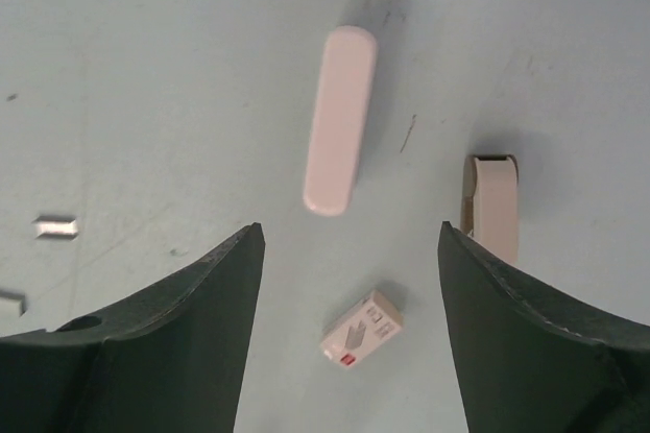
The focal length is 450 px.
* **the small white printed box depth from viewpoint (centimetres):** 30.6
* **the small white printed box width estimate (centimetres):** 3.3
* **the small white printed box size along longest axis (centimetres):** 5.8
